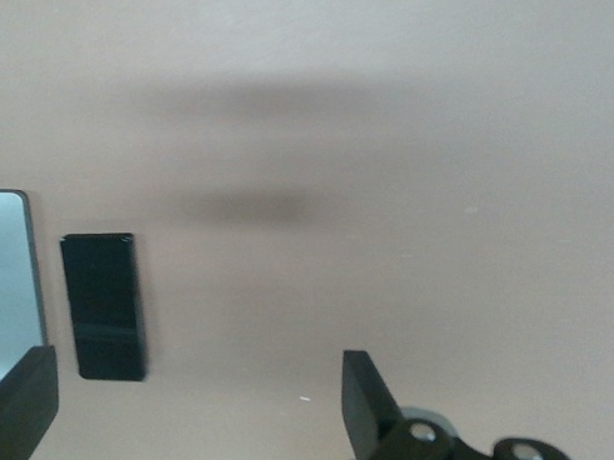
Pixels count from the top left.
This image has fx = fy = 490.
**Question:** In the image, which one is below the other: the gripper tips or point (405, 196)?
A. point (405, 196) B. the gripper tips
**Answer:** B. the gripper tips

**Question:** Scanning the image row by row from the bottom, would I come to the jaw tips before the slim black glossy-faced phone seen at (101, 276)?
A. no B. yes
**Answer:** B. yes

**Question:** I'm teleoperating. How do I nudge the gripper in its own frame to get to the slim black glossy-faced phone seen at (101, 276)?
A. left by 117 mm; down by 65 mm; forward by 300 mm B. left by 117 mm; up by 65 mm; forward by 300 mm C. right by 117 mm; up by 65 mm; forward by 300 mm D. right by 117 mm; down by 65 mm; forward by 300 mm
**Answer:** A. left by 117 mm; down by 65 mm; forward by 300 mm

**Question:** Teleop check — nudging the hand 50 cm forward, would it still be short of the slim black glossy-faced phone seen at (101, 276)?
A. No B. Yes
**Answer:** A. No

